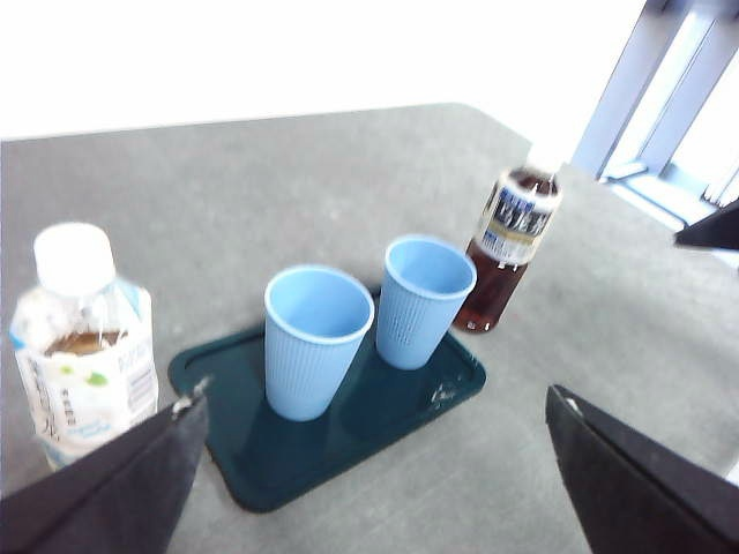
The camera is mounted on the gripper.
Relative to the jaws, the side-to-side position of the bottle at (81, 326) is 135 millimetres left.
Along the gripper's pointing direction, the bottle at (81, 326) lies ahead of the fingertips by 110 millimetres.
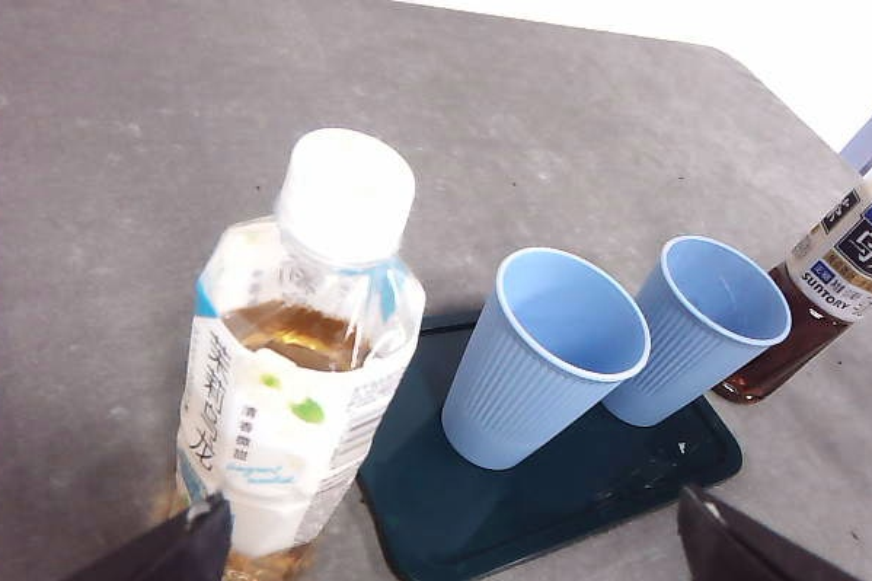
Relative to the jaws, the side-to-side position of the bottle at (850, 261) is 231 millimetres right.
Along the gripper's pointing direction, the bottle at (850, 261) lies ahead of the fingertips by 280 millimetres.
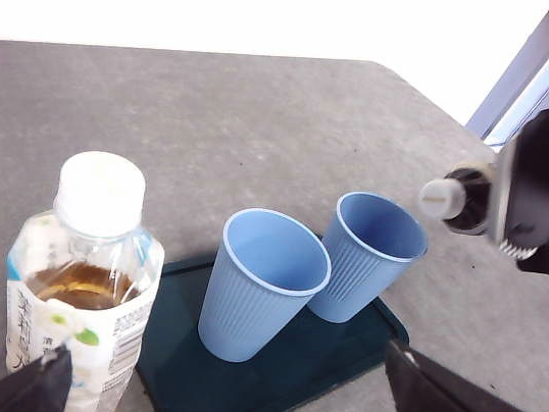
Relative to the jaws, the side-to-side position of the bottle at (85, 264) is 58 millimetres left.
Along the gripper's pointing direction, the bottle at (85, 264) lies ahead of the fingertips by 64 millimetres.
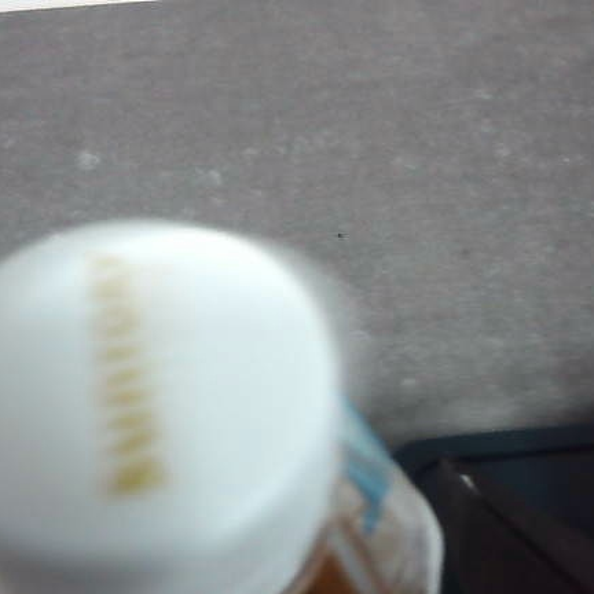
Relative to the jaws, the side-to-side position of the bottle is 12 millimetres left.
